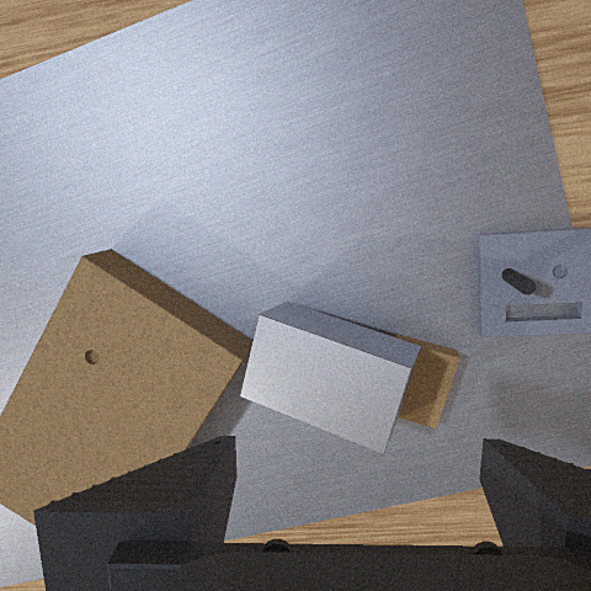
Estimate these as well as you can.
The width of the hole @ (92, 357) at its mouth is 0.010 m.
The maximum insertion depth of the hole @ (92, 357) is 0.004 m.
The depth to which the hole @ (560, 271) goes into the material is 0.004 m.
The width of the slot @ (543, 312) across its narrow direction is 0.011 m.
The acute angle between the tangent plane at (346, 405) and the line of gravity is 78 deg.
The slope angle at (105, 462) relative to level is 0 deg.
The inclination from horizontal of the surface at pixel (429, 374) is 0 deg.
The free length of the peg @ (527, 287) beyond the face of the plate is 0.039 m.
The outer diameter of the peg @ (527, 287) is 0.009 m.
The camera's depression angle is 75 deg.
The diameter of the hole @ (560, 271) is 0.009 m.
